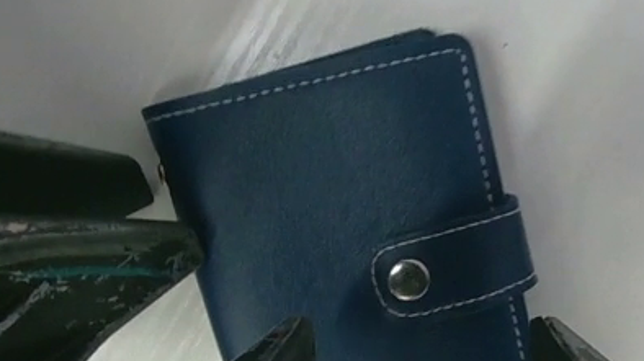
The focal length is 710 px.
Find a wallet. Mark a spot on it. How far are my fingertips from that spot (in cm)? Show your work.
Where the fingertips would meet: at (418, 330), depth ~ 15.0 cm
Wallet: at (350, 211), depth ~ 16.7 cm
Ahead = object depth - fingertip depth = 16.7 - 15.0 = 1.7 cm
Right of the fingertips ~ -1.6 cm
Down from the fingertips ~ -2.6 cm
Total distance = sqrt(ahead**2 + right**2 + down**2) = sqrt(1.7**2 + (-1.6)**2 + (-2.6)**2) = 3.5 cm
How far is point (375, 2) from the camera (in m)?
0.17
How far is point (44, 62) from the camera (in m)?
0.17
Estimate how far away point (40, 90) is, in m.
0.17
